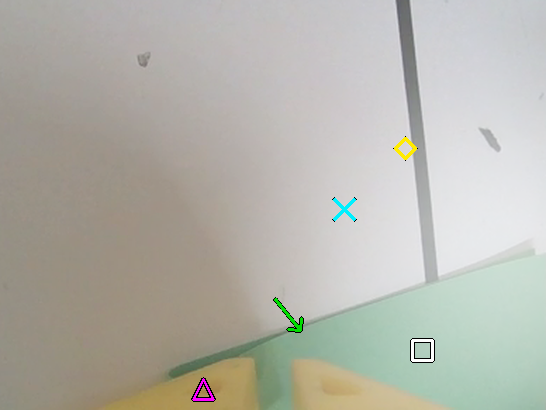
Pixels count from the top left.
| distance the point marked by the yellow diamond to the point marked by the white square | 4.2 centimetres |
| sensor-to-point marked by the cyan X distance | 10.5 centimetres |
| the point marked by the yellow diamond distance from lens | 11.2 centimetres |
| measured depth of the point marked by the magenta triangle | 8.1 centimetres |
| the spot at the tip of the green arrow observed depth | 10.1 centimetres |
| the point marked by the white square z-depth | 11.9 centimetres |
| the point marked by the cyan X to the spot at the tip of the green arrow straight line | 2.3 centimetres |
